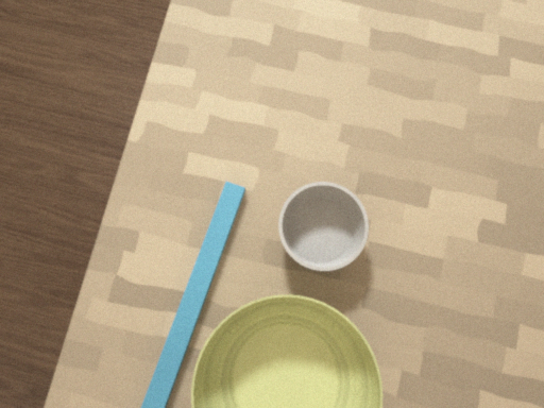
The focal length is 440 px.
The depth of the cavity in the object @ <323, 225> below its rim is 2.8 cm.
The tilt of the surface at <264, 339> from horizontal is 0 degrees.
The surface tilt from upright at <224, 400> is 47 degrees.
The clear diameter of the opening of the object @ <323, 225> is 6.1 cm.
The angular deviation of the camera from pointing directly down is 10 degrees.
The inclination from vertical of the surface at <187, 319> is 90 degrees.
